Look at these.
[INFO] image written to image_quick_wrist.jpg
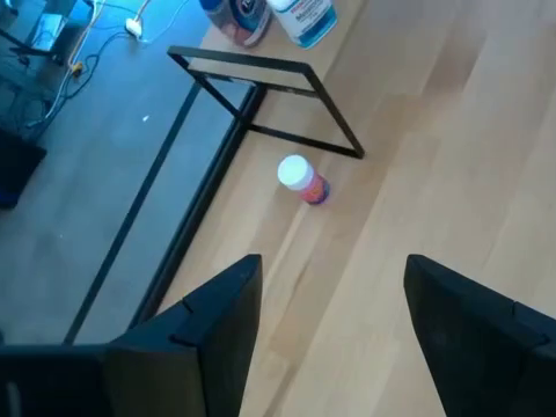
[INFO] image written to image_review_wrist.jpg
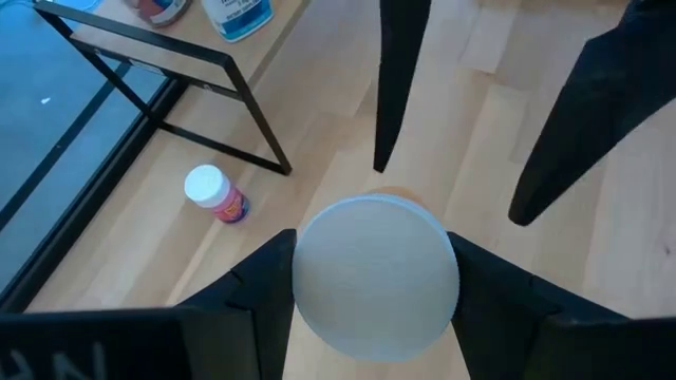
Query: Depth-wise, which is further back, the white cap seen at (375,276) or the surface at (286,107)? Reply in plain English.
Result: The surface at (286,107) is farther.
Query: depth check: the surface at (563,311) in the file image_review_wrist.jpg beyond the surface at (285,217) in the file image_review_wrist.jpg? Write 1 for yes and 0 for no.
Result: 0
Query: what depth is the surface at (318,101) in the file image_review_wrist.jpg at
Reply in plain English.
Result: Close to 0.44 m.
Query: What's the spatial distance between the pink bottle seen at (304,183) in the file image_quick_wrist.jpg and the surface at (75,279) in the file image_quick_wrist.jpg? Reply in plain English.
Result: About 1.86 m, straight-line.
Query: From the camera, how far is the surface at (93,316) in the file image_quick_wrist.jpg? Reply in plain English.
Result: Approximately 1.79 m.
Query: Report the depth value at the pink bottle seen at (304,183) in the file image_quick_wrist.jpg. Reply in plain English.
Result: I'd estimate 0.43 m.
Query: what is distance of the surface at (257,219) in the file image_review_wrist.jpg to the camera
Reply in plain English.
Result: Maybe 0.39 m.
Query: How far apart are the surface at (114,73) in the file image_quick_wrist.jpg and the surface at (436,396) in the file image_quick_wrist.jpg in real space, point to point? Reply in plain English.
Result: Best guess: 2.53 m.
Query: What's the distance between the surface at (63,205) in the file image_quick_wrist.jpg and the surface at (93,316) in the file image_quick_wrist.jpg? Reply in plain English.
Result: It's about 0.74 m.
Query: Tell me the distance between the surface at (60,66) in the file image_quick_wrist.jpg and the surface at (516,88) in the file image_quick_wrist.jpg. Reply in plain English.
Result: roughly 3.05 m
